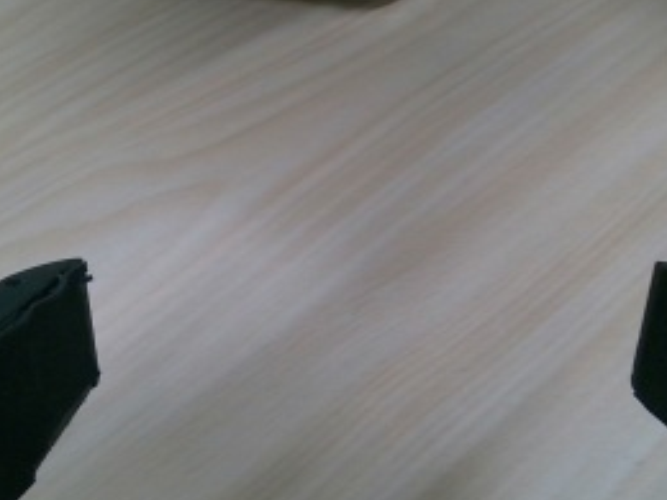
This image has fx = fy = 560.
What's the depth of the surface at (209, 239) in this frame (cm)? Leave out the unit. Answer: 16.3
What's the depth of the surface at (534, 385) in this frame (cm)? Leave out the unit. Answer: 14.6
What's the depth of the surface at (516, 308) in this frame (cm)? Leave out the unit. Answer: 15.7
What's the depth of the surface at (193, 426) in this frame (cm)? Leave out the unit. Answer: 13.7
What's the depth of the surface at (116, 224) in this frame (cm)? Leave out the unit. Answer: 16.5
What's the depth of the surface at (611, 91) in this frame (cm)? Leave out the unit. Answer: 20.1
